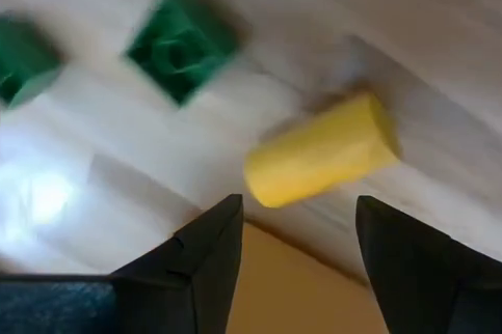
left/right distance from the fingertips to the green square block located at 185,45 4.3 cm to the left
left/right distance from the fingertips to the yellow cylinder 0.9 cm to the right
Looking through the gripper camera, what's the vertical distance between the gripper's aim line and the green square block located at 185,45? 4.9 cm up
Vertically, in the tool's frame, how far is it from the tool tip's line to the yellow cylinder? 0.8 cm up
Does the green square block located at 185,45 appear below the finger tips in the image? no
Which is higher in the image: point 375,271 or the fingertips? the fingertips
